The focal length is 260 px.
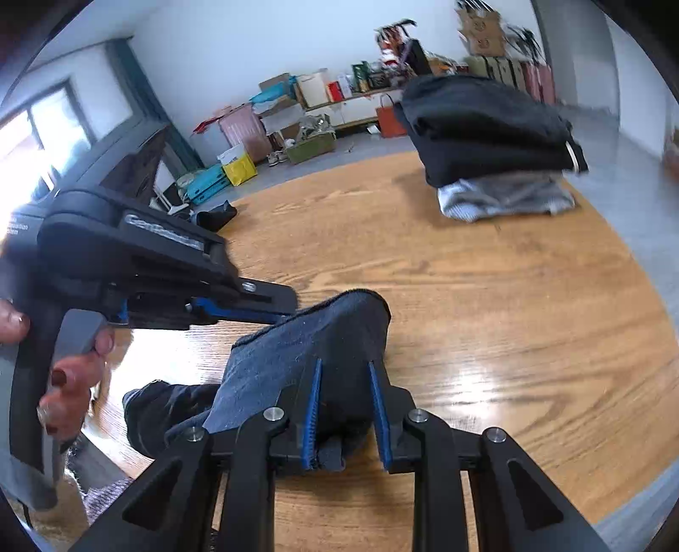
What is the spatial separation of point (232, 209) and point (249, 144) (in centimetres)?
214.8

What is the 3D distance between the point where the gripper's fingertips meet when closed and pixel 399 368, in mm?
108

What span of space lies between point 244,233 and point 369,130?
2011mm

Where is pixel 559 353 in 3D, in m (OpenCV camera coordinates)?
(0.195, 0.052, 0.167)

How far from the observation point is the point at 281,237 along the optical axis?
43.0cm

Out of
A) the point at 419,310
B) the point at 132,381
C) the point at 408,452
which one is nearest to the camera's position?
the point at 408,452

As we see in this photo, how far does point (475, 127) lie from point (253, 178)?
7.378 feet

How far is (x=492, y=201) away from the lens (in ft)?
0.939

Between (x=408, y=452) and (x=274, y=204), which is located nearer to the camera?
(x=408, y=452)

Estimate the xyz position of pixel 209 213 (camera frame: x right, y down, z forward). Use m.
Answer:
(-0.303, -0.187, 0.530)

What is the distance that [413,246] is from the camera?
311 mm

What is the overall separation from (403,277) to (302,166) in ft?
6.181

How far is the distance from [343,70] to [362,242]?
2.406m

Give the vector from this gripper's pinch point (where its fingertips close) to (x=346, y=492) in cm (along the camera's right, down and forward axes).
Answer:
(0.3, 11.8, 3.1)

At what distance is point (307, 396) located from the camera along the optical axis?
0.283 feet

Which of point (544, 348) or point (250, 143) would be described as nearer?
point (544, 348)

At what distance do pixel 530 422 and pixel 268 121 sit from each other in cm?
241.8

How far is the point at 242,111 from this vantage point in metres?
1.903

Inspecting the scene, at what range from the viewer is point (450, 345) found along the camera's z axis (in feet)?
0.707

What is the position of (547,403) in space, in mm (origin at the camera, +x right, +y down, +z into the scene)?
(168, 89, 148)

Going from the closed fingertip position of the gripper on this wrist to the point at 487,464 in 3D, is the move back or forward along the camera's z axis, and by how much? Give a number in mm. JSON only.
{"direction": "back", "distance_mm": 75}

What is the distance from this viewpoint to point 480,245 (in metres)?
0.275

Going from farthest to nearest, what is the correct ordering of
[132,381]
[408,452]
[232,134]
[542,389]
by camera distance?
[232,134] > [132,381] > [542,389] > [408,452]

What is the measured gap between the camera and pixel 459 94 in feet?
0.802

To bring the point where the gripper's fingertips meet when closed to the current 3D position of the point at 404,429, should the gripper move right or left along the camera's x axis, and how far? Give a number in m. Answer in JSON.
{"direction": "right", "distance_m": 0.019}

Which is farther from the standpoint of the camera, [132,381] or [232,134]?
[232,134]

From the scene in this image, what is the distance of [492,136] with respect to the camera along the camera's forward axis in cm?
23.9
